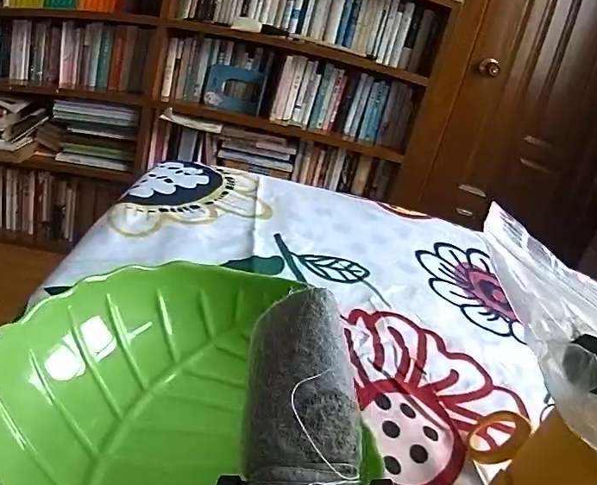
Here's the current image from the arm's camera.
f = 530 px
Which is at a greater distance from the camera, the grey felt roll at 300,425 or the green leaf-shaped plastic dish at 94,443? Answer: green leaf-shaped plastic dish
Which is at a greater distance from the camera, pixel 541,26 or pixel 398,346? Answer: pixel 541,26
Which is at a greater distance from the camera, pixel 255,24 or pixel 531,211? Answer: pixel 531,211
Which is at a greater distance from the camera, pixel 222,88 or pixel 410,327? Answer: pixel 222,88
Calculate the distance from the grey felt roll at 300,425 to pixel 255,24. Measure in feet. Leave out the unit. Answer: 5.0
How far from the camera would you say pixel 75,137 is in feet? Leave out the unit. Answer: 5.2
